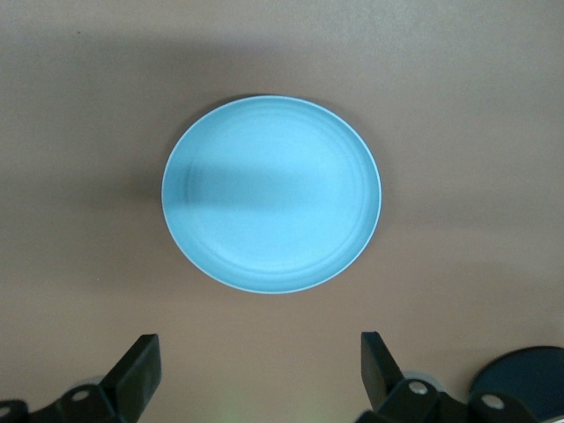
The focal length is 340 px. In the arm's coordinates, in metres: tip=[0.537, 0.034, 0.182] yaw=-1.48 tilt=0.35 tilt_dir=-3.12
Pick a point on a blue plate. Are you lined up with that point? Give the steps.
Blue plate: pixel (271, 194)
Going straight down, the gripper lands at: (275, 190)
Offset right in the picture: about -0.003 m
Offset up in the picture: about -0.004 m
Picture right, in the arm's axes = (cos(yaw), sin(yaw)) = (cos(-1.48), sin(-1.48)) = (0.091, -0.996)
Picture up, in the arm's axes = (-sin(yaw), cos(yaw)) = (0.996, 0.091)
Move = offset right * picture right + offset up * picture up = -0.003 * (0.091, -0.996) + (-0.004) * (0.996, 0.091) = (-0.004, 0.003) m
Target = tip + move = (0.537, 0.034) + (-0.004, 0.003) = (0.533, 0.037) m
Distance to move = sqrt((-0.004)^2 + 0.003^2) = 0.005 m
Lined up (within 0.02 m)? 0.005 < 0.02, so yes
